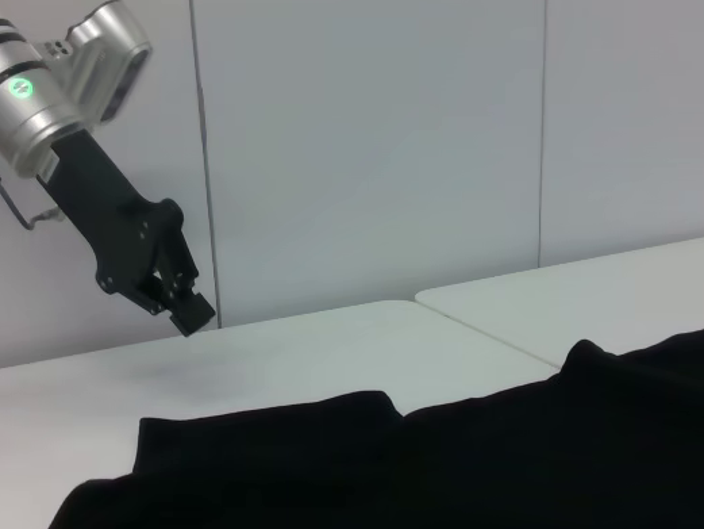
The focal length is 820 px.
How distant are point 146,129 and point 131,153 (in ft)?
0.086

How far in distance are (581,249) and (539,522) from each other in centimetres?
61.5

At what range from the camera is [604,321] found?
76.4 centimetres

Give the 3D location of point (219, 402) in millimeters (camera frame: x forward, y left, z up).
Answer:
(619, 100, -104)

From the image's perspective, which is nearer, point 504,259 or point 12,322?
point 12,322

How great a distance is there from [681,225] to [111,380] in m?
0.742

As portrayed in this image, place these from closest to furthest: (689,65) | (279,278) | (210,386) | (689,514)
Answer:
(689,514) < (210,386) < (279,278) < (689,65)

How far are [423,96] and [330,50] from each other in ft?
0.382

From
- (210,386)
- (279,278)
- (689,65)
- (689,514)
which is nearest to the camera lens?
(689,514)

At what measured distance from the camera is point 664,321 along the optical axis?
757mm

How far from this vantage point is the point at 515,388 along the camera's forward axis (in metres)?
0.608

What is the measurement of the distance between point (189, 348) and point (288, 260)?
157mm

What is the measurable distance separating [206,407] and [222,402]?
0.048ft

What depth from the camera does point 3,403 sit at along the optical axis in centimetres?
63.3

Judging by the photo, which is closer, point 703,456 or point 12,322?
point 703,456

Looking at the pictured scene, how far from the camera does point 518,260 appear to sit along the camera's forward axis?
38.10 inches

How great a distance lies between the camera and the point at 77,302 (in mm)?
764

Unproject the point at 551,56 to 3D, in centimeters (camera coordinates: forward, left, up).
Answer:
(91.3, -22.1, 23.1)

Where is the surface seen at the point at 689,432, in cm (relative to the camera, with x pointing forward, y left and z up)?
(53.7, -21.8, -10.8)

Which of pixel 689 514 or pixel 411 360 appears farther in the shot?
pixel 411 360

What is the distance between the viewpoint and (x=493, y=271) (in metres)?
0.958

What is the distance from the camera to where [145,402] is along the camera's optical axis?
0.624m

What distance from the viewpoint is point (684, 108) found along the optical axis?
39.75 inches
